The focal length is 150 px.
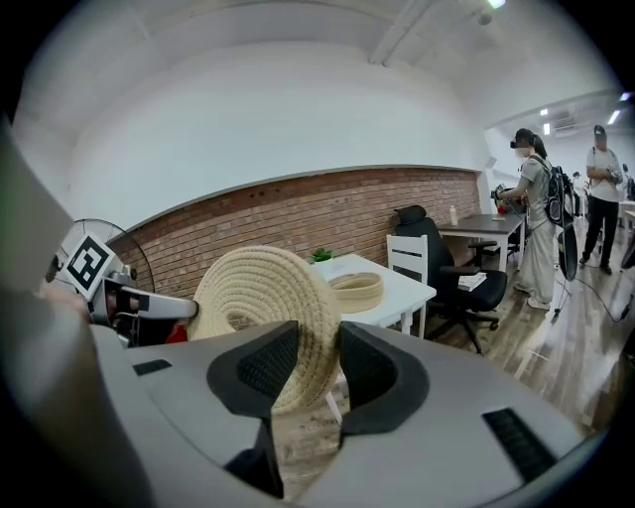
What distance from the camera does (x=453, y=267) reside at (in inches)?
29.31

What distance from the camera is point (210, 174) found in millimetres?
877

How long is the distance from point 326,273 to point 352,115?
134.4 cm

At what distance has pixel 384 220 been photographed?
52.99 inches

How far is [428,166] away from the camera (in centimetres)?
127.6

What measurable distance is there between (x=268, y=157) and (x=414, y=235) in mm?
1306

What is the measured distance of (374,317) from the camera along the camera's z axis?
0.438m

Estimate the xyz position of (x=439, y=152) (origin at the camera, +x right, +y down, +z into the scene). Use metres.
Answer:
(1.379, -1.137, 1.264)

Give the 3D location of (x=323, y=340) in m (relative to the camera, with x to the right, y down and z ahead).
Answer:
(0.004, 0.071, 0.108)

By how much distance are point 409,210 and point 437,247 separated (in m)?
0.414

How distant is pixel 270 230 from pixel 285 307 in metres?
1.091

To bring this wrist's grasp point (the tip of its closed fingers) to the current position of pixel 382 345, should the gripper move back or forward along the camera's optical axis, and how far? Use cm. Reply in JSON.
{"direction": "back", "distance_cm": 3.3}

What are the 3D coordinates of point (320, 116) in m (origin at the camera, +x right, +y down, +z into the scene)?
(0.015, -1.094, 0.979)

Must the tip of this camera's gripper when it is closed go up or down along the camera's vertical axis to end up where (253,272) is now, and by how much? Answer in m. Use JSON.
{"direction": "up", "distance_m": 0.031}

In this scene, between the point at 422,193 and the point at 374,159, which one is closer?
the point at 374,159

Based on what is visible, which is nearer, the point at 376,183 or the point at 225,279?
the point at 225,279

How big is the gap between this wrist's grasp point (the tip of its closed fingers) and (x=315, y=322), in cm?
0.8

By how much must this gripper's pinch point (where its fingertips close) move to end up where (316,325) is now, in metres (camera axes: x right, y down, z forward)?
(0.005, 0.006, 0.004)

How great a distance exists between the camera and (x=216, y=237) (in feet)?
3.454

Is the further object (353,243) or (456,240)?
(456,240)

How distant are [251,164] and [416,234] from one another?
1.415 meters

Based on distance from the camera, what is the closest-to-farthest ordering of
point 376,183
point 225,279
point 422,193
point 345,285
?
point 225,279
point 345,285
point 376,183
point 422,193

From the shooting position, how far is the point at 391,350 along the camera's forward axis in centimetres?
6.7

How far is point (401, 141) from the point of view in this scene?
114.9cm

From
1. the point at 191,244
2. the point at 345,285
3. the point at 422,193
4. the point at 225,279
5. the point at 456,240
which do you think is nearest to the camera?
the point at 225,279

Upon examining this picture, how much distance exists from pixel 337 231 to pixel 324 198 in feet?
0.966

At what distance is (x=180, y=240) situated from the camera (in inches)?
38.60
